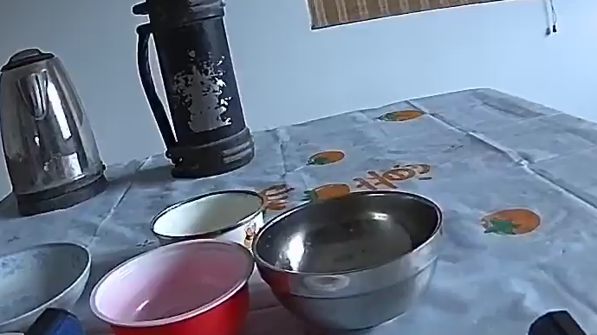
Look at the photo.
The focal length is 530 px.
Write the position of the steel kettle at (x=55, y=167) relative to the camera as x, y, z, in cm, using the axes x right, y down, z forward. (-38.4, 1.2, 76.2)
